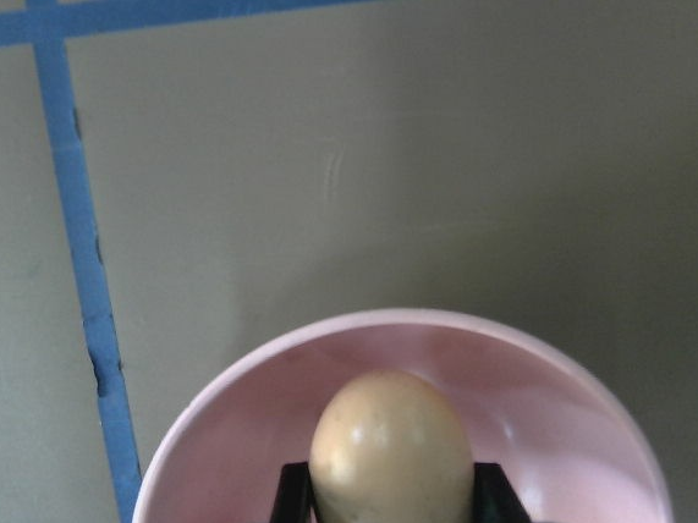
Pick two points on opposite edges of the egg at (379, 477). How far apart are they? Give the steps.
Actual span: about 4.1 cm
Opposite edges: (312, 477), (472, 477)
Span in the image = 472 - 312 = 160 px
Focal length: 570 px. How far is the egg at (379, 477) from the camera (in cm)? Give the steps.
Depth = focal length * actual span / span in the image = 570 * 4.1 / 160 = 14.6 cm
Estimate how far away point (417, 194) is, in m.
0.18
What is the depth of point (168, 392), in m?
0.19
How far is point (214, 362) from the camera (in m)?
0.19
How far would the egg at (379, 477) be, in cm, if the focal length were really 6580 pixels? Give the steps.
Depth = focal length * actual span / span in the image = 6580 * 4.1 / 160 = 168.6 cm
